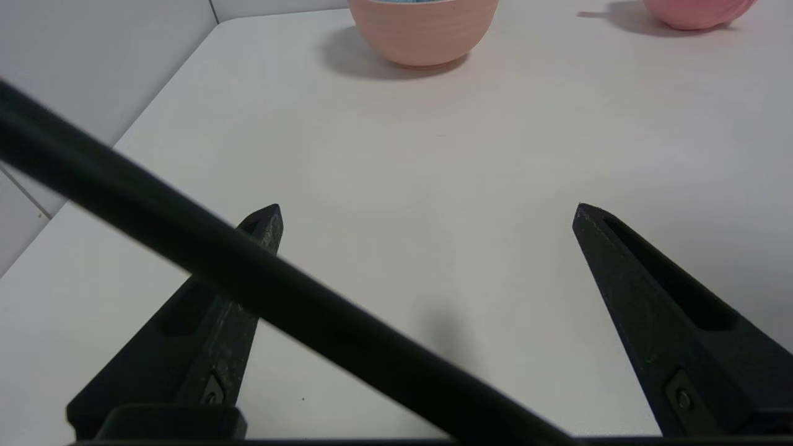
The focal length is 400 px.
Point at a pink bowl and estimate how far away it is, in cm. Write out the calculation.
Location: (422, 34)
Edge pixels: (361, 34), (484, 34)
Apparent span = 484 - 361 = 123 px
Real span ≈ 11.2 cm
Depth = focal length * real span / apparent span = 400 * 11.2 / 123 = 36.4 cm
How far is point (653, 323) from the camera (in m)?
0.086
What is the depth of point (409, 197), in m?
0.263
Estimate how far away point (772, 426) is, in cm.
6.3
